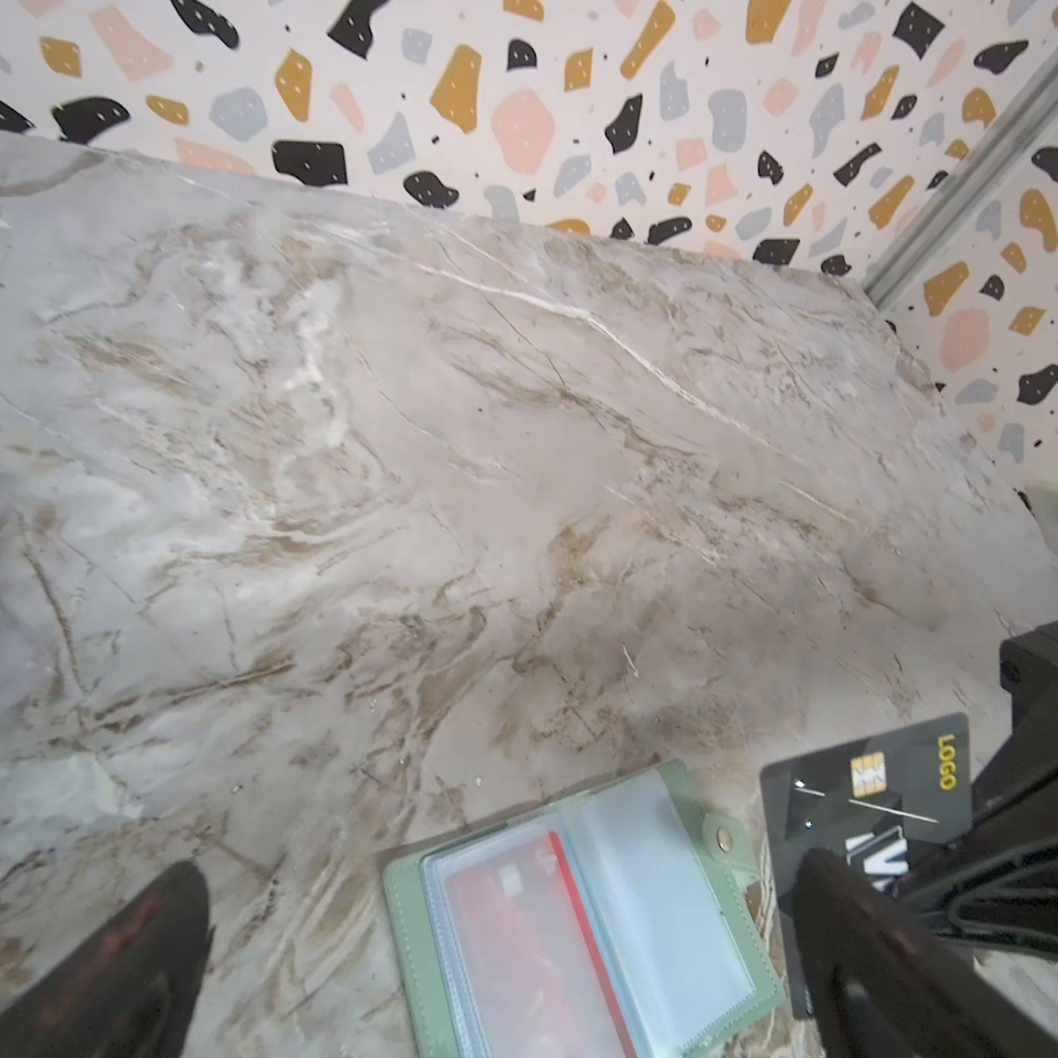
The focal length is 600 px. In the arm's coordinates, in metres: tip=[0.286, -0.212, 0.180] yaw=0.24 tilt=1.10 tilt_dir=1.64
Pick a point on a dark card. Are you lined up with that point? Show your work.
Dark card: at (871, 799)
Going straight down, the gripper lands at: (352, 965)
Gap right in the picture ≈ 0.109 m
Gap up in the picture ≈ 0.027 m
Picture right, in the arm's axes = (cos(yaw), sin(yaw)) = (cos(0.24), sin(0.24)) = (0.971, 0.238)
Picture up, in the arm's axes = (-sin(yaw), cos(yaw)) = (-0.238, 0.971)
Move = gap right · picture right + gap up · picture up = 0.109 · (0.971, 0.238) + 0.027 · (-0.238, 0.971) = (0.099, 0.052) m
Goal = tip + move = (0.286, -0.212) + (0.099, 0.052) = (0.385, -0.160) m
Distance to move = √(0.099² + 0.052²) = 0.112 m
Lined up (within 0.02 m)? 0.112 ≥ 0.02, so no
